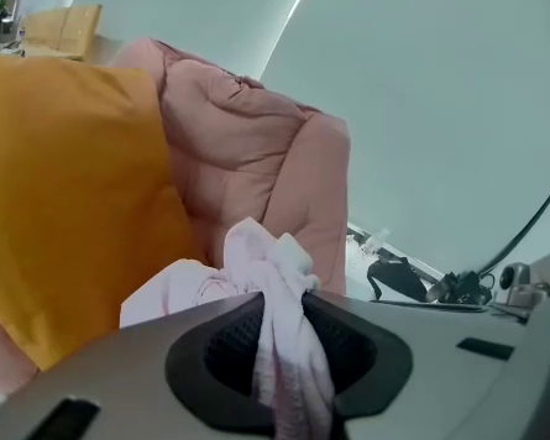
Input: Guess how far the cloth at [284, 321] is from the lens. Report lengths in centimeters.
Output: About 9.9 cm
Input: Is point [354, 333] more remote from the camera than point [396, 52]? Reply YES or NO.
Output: NO
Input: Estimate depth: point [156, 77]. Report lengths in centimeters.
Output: About 32.3 cm
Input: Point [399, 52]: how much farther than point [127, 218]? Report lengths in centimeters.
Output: About 21.1 cm
